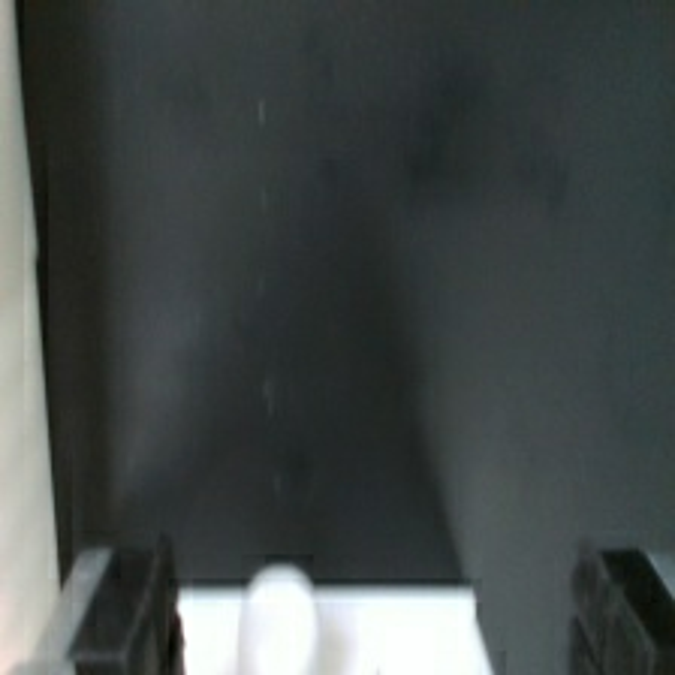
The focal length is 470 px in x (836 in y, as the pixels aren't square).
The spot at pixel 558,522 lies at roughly 14.4 cm from the camera.
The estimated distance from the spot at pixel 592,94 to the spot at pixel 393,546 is 8.7 cm.
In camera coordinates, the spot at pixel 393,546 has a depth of 14.1 cm.
